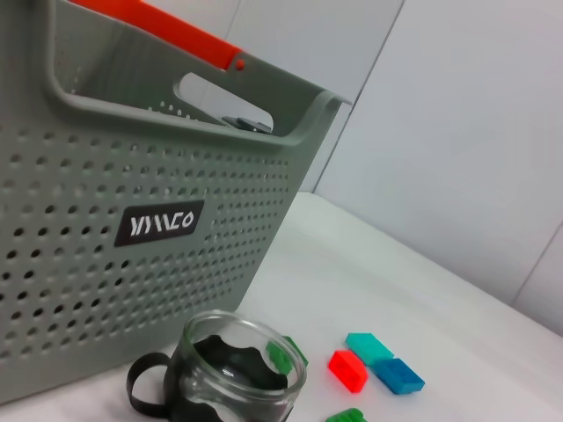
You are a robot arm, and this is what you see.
Please report the distance between the lens and the spot at (417,86). In centimeters, please. Just the number.
91.1

Please report the distance between the lens and the spot at (62,103). In centimeters, please. Just the number.
19.0

Please report the distance between the lens and the spot at (206,304). In centimeters, please. Just the number.
36.1

